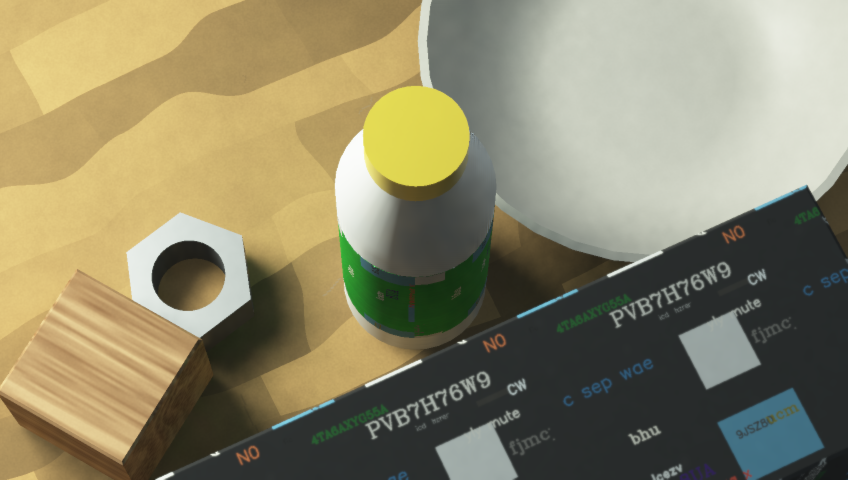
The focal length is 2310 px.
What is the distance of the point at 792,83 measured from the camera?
79.4 centimetres

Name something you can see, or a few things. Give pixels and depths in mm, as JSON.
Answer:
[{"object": "nut", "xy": [194, 245], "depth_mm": 770}]

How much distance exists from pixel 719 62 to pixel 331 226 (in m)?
0.147

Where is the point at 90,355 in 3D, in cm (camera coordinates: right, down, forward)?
(-10.5, 3.6, 72.5)

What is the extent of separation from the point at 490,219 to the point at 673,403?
0.732 feet

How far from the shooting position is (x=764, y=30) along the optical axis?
80.4cm

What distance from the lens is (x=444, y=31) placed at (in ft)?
2.565

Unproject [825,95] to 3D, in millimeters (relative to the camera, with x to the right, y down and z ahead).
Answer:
(136, -49, 784)

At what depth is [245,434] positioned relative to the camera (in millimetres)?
766

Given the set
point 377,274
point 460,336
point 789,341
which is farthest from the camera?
point 460,336

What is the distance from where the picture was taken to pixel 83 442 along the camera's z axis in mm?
718

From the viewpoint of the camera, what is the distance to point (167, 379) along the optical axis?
2.373 feet

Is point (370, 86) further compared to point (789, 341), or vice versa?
point (370, 86)

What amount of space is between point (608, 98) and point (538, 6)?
0.041 m

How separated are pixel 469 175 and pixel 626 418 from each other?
0.205m

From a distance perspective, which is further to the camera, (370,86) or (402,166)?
(370,86)

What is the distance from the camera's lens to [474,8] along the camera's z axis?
0.794 m

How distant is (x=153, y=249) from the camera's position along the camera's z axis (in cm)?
76.4
